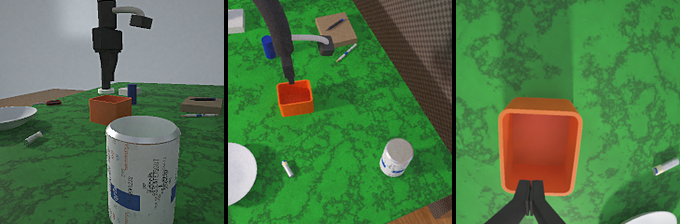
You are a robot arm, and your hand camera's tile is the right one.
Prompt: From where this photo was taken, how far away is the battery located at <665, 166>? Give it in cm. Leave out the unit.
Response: 28.2

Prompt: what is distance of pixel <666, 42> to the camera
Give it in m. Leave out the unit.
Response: 0.243

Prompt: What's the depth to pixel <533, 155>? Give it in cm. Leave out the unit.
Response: 25.8

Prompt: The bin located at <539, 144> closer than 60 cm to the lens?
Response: yes

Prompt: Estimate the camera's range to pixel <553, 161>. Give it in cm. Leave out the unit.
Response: 26.4

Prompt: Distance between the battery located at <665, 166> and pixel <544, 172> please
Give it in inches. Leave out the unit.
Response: 8.0

